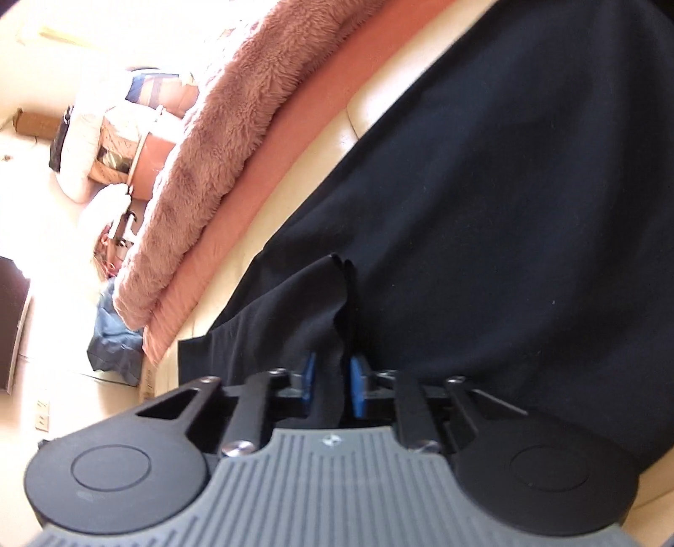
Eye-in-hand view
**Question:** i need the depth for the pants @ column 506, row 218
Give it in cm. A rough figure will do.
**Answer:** 11 cm, roughly.

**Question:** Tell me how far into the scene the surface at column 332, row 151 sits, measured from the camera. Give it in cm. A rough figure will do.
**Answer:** Maybe 24 cm.

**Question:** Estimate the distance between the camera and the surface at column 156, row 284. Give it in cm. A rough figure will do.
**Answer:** That's 55 cm.

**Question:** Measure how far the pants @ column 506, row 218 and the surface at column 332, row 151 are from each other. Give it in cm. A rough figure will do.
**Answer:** Best guess: 17 cm.

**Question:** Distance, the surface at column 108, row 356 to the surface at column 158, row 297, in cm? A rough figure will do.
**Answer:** About 90 cm.

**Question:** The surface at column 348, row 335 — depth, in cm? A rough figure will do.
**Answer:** Approximately 14 cm.

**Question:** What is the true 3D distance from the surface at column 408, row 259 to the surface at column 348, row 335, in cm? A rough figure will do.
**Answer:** The distance is about 5 cm.

